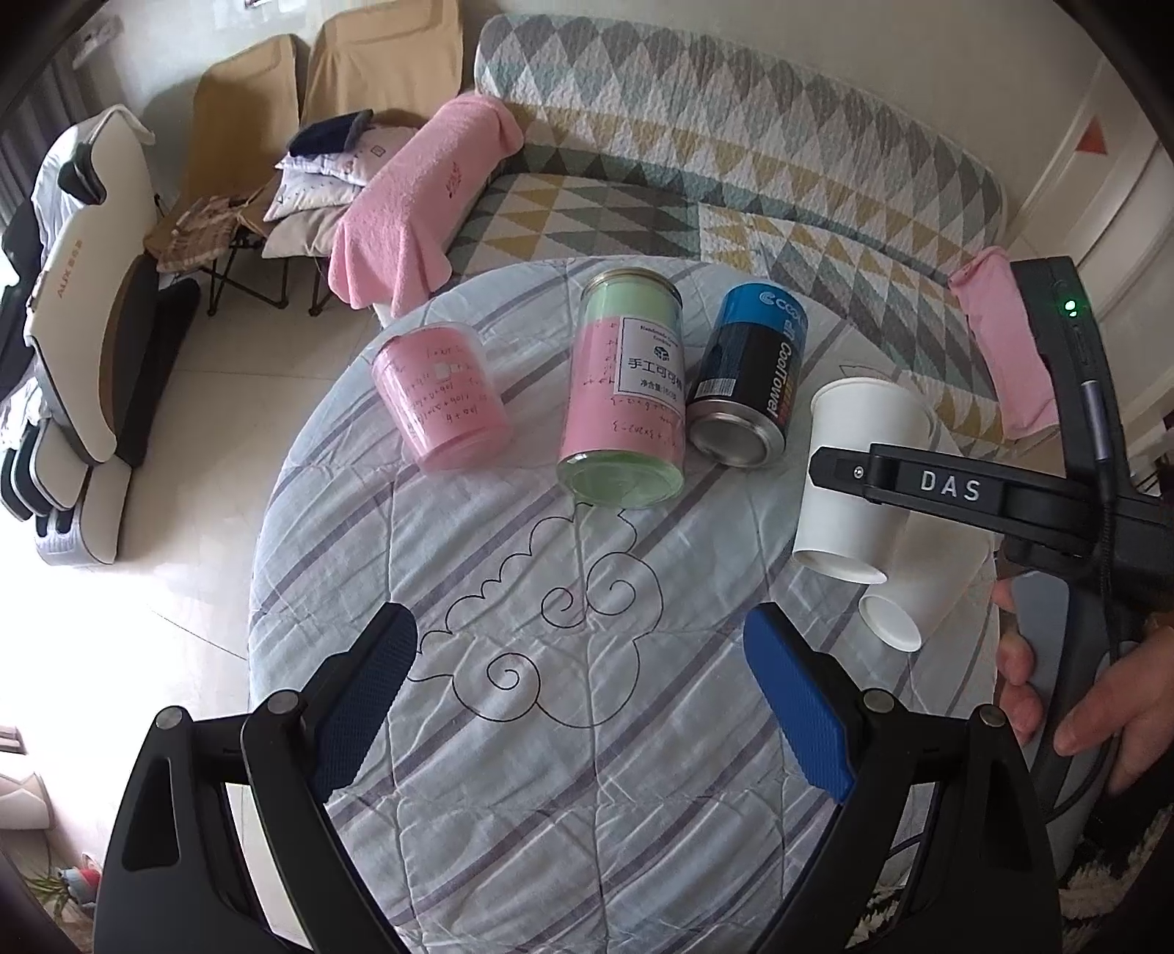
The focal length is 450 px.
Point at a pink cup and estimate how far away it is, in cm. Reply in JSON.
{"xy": [445, 401], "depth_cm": 22.5}
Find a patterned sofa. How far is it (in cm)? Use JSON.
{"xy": [698, 147], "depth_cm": 88.1}
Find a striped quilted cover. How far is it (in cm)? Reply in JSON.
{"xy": [514, 734], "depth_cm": 21.0}
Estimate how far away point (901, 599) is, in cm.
20.4
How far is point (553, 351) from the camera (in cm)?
30.3
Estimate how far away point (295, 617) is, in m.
0.223
